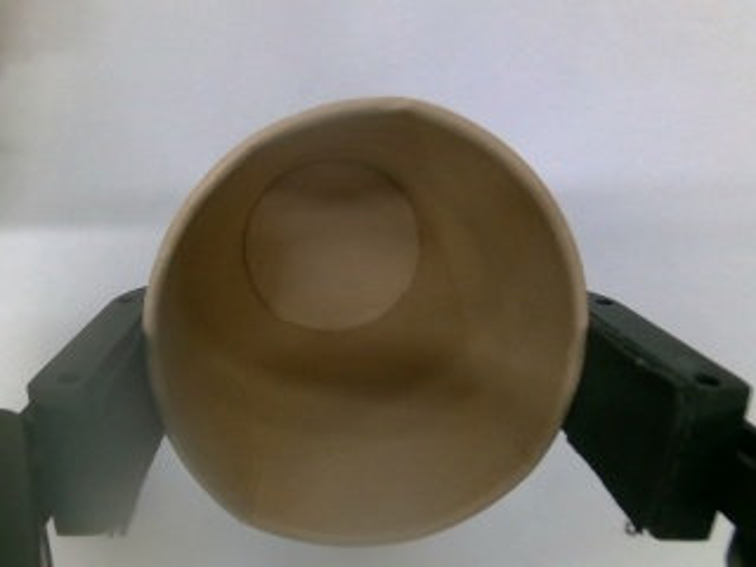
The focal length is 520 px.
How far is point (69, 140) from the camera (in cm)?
19.9
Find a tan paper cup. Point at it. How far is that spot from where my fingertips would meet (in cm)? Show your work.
Where the fingertips would meet: at (351, 313), depth: about 11.2 cm
Tan paper cup: at (362, 320), depth: about 15.9 cm
Forward = object depth - fingertip depth = 15.9 - 11.2 = 4.7 cm
Right of the fingertips: about 0.7 cm
Down from the fingertips: about 0.5 cm
Distance = sqrt(forward^2 + right^2 + down^2) = sqrt(4.7^2 + 0.7^2 + 0.5^2) = 4.8 cm
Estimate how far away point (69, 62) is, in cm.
19.2
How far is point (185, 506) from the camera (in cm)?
24.0
